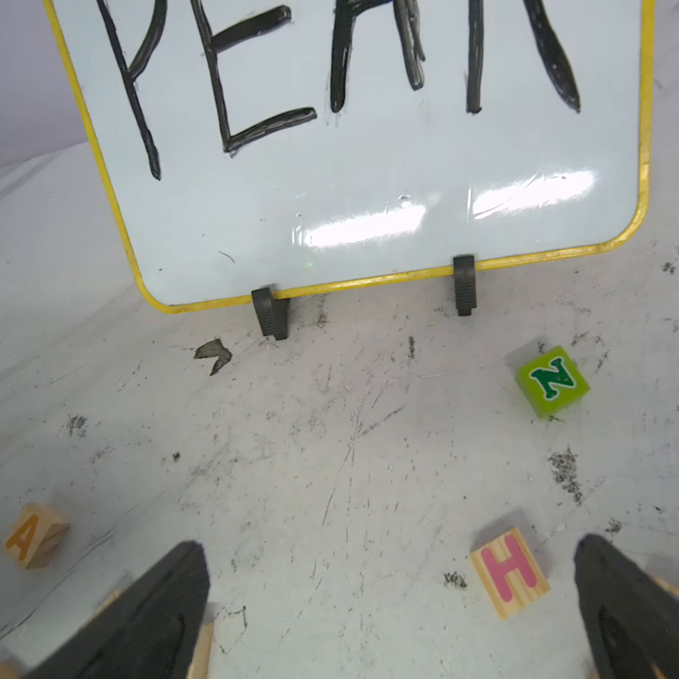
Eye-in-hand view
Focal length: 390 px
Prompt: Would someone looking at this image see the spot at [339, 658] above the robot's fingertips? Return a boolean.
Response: false

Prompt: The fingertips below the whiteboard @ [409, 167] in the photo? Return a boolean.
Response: true

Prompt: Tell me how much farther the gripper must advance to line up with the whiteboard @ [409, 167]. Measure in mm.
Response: 196 millimetres

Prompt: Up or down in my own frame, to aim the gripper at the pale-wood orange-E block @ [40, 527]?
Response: down

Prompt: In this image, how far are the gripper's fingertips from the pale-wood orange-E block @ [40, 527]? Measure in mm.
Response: 300 millimetres

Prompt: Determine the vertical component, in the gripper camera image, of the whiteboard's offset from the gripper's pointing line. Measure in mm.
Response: 70 millimetres up

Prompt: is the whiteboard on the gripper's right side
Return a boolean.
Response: true

